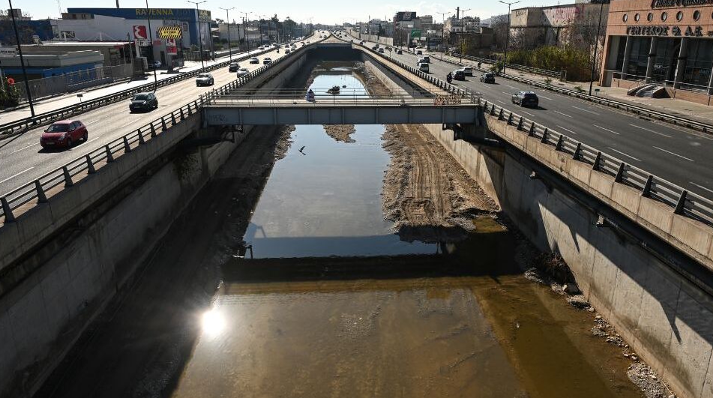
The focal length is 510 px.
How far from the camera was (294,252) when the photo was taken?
33039 millimetres

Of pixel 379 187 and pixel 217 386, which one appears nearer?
pixel 217 386

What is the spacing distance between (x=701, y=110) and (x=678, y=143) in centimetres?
1982

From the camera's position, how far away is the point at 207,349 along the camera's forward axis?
22.5 metres

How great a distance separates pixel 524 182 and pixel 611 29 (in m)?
46.2

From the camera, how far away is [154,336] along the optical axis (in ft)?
75.6

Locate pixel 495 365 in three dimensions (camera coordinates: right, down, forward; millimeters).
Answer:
(5917, 7059, 21211)

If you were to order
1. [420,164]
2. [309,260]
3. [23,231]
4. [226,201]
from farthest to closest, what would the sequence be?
[420,164] → [226,201] → [309,260] → [23,231]

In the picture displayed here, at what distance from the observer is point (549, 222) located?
30.2 metres

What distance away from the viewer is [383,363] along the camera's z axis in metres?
21.3

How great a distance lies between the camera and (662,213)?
18529mm

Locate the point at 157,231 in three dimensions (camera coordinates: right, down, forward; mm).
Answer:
(-12841, 2085, 32994)

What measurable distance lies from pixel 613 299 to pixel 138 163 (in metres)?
25.9

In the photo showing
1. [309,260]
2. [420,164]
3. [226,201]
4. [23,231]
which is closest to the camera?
[23,231]

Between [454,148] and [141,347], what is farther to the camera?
[454,148]

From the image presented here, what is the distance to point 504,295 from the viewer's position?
1062 inches

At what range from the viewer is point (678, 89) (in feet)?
181

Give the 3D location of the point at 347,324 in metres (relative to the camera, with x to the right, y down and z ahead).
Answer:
(-0.43, 6.06, 24.30)

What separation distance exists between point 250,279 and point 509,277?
14886 millimetres

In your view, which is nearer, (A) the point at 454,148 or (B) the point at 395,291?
(B) the point at 395,291

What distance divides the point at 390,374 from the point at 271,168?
36.2 metres

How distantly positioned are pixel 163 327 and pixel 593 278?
21039mm

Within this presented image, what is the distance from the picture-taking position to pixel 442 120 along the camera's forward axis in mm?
39128
